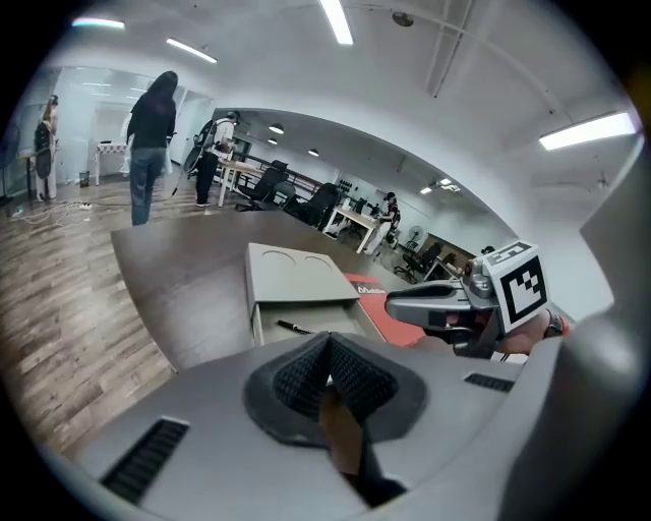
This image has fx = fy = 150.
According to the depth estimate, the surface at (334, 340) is 9.9 cm from the camera.
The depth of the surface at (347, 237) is 397.5 cm.
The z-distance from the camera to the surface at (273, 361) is 6.3 cm.
